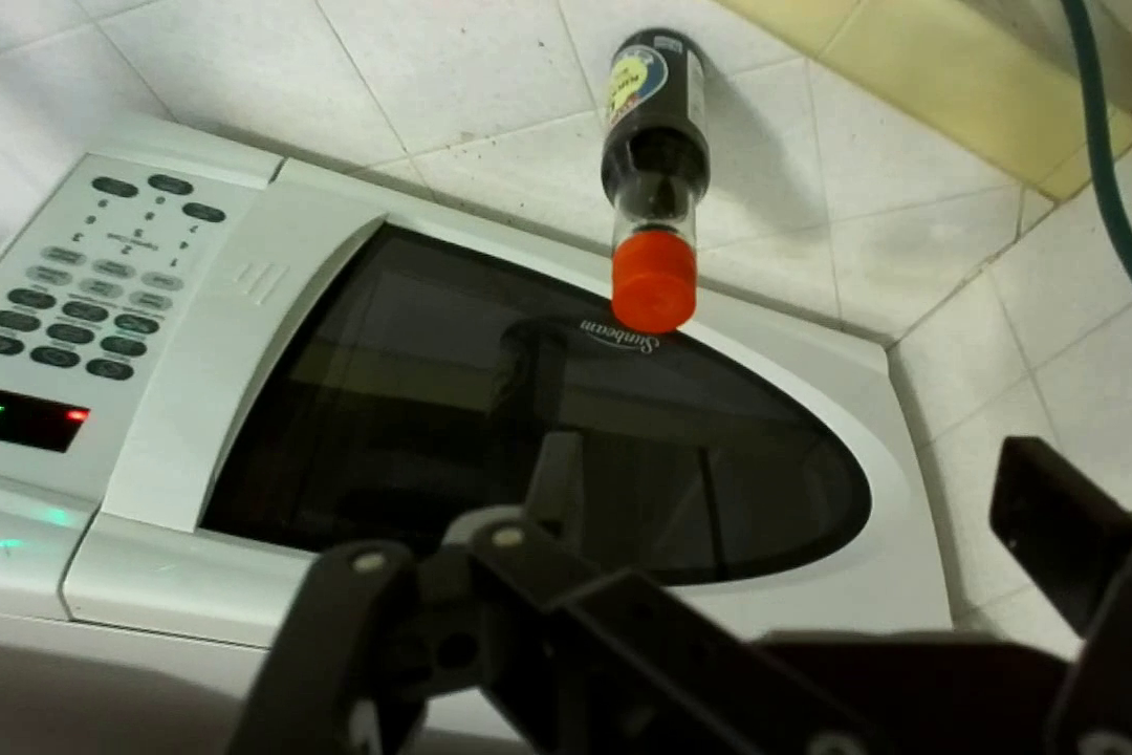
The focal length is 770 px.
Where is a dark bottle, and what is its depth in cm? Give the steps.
Location: (655, 153)
Endpoints: (602, 180), (708, 180)
Span in pixels = 708 − 602 = 106 px
Physical span ≈ 4.4 cm
Depth = focal length × physical span / span in pixels = 770 × 4.4 / 106 = 32.0 cm
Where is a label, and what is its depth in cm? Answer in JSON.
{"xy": [636, 80], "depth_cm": 34.3}
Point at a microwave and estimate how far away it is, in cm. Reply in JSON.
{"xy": [286, 354], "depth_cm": 34.2}
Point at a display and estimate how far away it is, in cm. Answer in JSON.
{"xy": [12, 417], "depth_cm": 27.9}
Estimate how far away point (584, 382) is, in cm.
41.1
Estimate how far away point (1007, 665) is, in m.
0.091
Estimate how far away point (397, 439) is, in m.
0.345
